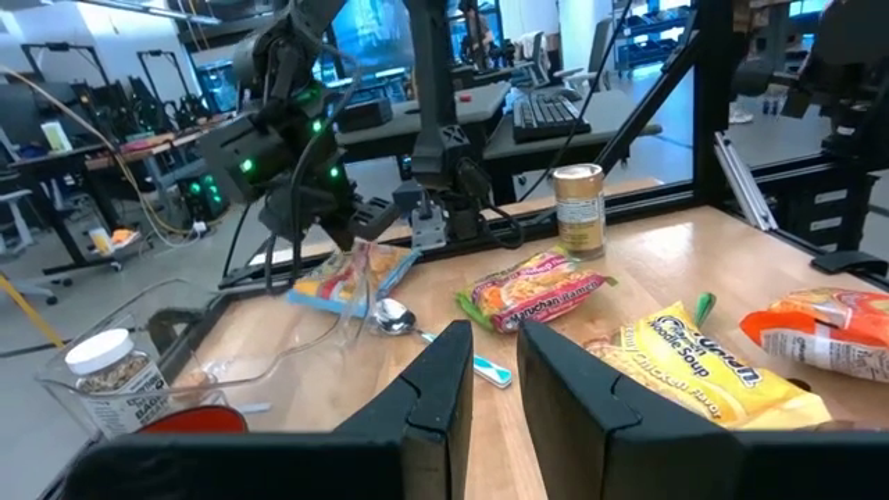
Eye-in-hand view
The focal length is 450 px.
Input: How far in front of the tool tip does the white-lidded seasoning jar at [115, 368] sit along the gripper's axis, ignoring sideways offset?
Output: 21cm.
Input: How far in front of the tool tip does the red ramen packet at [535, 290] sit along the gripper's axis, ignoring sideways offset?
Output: 32cm.
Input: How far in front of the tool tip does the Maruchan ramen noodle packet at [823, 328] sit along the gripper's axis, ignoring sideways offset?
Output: 17cm.
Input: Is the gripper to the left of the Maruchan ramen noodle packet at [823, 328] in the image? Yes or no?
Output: Yes.
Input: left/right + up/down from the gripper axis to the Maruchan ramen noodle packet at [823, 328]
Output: Right by 24cm / down by 9cm.
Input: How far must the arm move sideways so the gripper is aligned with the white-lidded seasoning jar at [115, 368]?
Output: Left by 28cm.
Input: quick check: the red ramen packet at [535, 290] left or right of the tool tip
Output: Right.
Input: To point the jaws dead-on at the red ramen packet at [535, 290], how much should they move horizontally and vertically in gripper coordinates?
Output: Right by 8cm / down by 13cm.
